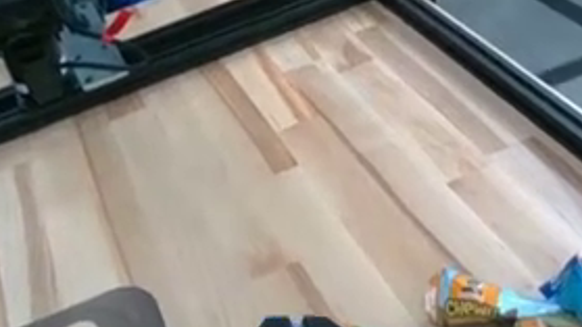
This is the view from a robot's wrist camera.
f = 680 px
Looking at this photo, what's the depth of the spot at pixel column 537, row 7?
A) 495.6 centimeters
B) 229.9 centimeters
B
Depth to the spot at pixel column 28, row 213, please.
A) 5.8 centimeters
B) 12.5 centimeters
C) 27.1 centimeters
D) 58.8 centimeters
D
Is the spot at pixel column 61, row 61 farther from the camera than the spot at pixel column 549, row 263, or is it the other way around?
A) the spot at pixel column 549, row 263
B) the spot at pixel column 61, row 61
B
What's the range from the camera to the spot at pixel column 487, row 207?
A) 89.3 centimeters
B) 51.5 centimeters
B
